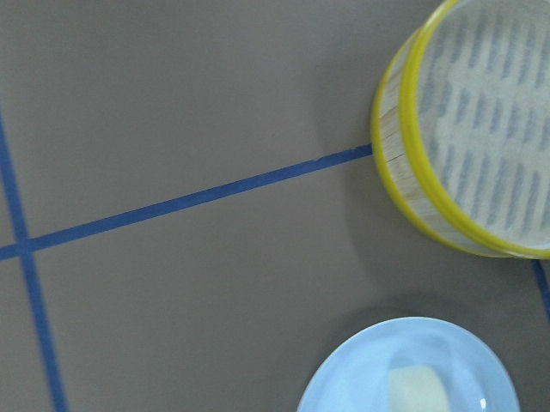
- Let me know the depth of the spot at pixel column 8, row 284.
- The scene depth at the spot at pixel column 8, row 284 is 11.7 inches.
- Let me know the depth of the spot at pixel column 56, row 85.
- The scene depth at the spot at pixel column 56, row 85 is 12.2 inches.
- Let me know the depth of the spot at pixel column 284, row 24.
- The scene depth at the spot at pixel column 284, row 24 is 13.3 inches.
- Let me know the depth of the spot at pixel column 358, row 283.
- The scene depth at the spot at pixel column 358, row 283 is 13.1 inches.
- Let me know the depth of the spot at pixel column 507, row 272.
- The scene depth at the spot at pixel column 507, row 272 is 13.8 inches.
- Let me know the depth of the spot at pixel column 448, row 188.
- The scene depth at the spot at pixel column 448, row 188 is 12.6 inches.
